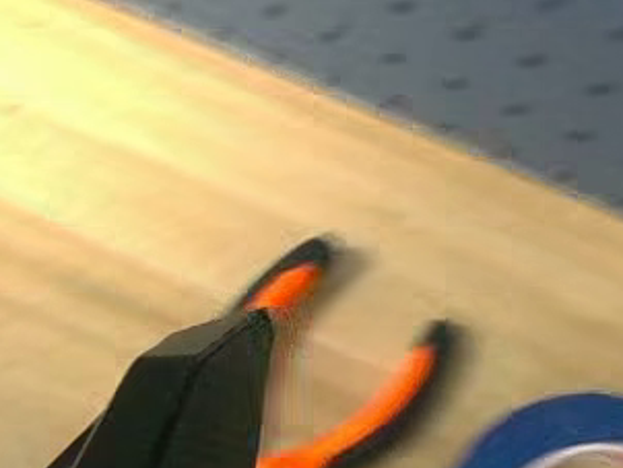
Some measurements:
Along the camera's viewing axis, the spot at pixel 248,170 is 30.9 cm out.
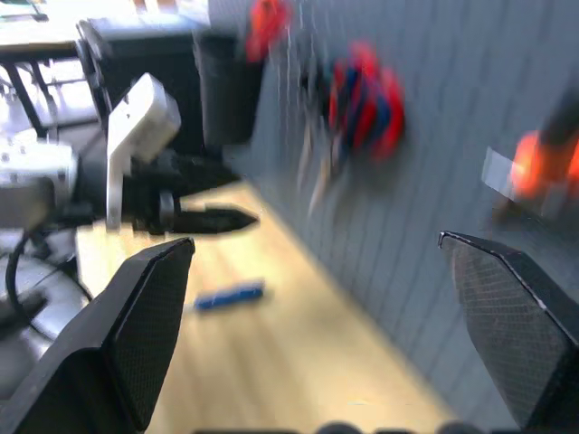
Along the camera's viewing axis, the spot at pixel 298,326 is 40.3 cm out.
